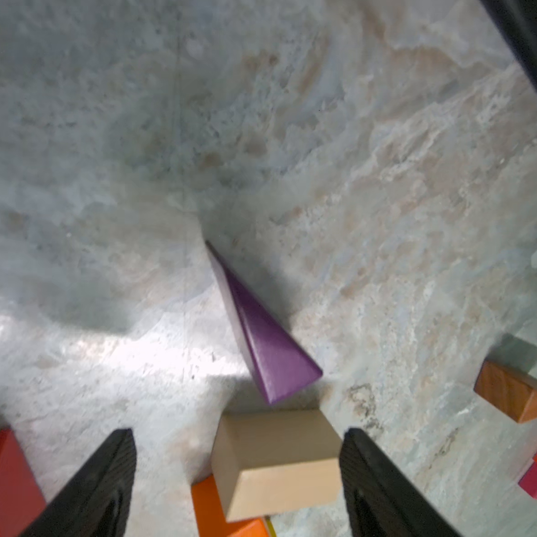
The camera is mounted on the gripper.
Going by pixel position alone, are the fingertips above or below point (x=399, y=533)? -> above
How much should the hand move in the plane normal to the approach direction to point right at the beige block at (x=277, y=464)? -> right 1.8 centimeters and down 4.0 centimeters
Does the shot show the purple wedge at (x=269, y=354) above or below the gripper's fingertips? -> above
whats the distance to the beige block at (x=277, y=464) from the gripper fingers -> 4.8 centimeters
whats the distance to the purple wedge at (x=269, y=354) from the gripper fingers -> 2.8 centimeters
